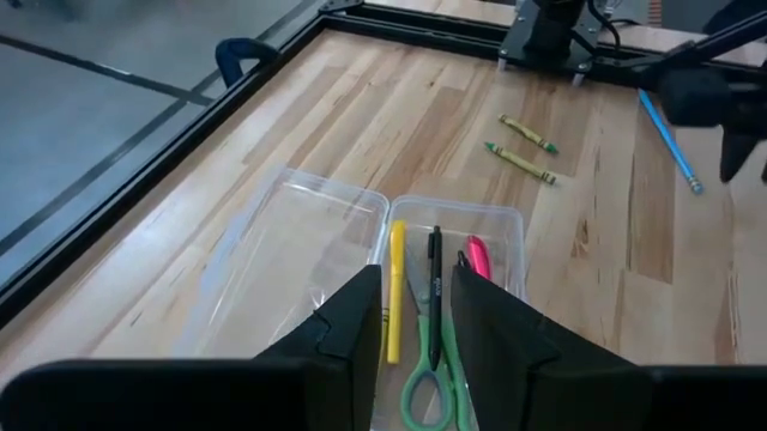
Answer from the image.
Input: The yellow pen near (393, 287) is the target. How far do I shift sideways and vertically to align? No need to be exact.
Output: 0 cm left; 13 cm down
Input: Identify whether the pink pen near (478, 256) is left or right of the gripper in the image.
Output: right
Input: how far forward along the gripper's pointing direction is the yellow pen near (393, 287) relative to the finger tips
No need to be exact.
Output: 22 cm
Input: Under 10 cm from my fingertips to the black pen near (436, 281)?
Output: nope
Input: Suppose you drive the end effector forward by 50 cm. Would you still come up short of the pink pen near (478, 256)?
Output: nope
